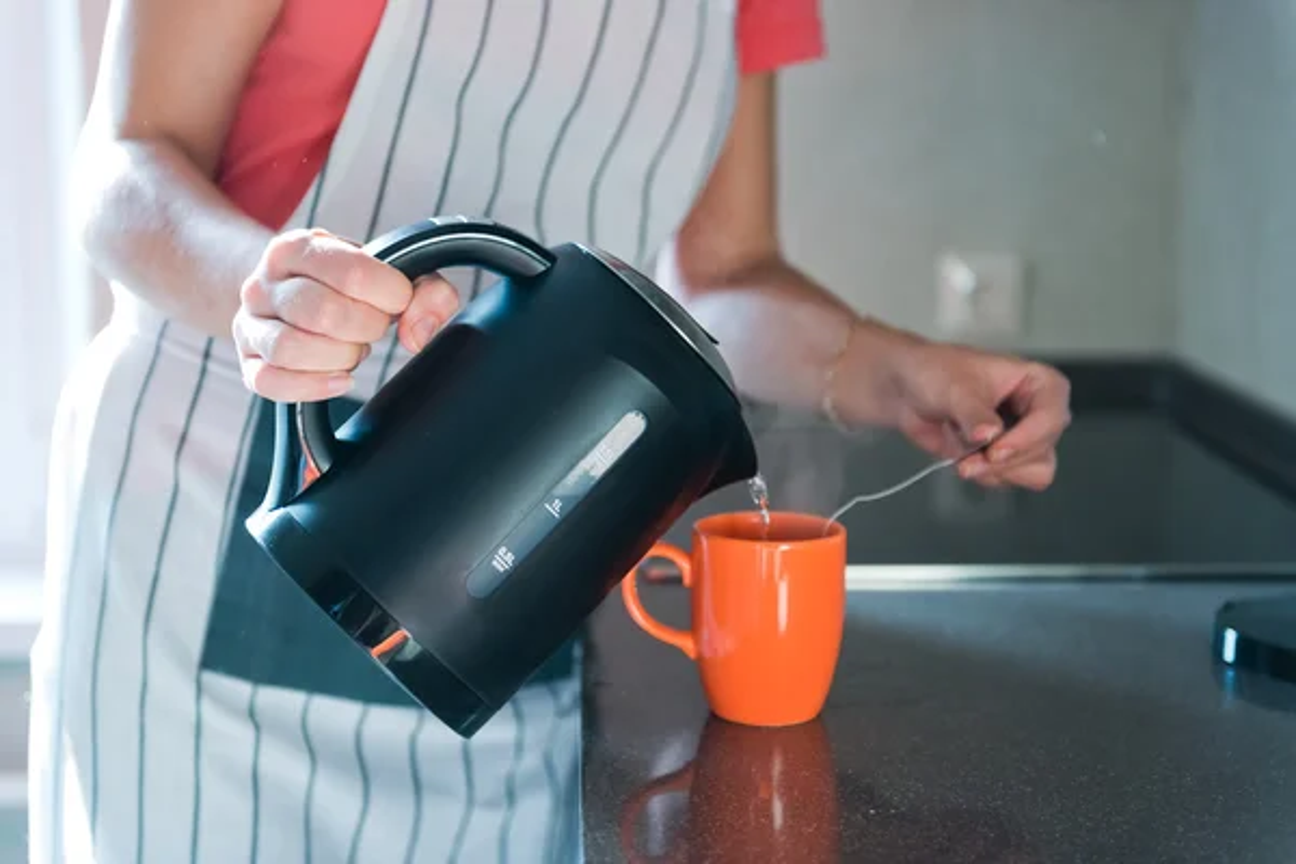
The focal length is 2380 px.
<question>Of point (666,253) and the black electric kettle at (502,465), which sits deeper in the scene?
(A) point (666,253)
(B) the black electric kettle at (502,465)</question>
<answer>A</answer>
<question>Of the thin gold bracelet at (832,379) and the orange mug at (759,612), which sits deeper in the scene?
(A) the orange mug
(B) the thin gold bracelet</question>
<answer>B</answer>
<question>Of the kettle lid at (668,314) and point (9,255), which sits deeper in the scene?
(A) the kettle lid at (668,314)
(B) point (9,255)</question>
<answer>B</answer>
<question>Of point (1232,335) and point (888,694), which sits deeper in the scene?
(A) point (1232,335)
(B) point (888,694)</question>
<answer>A</answer>
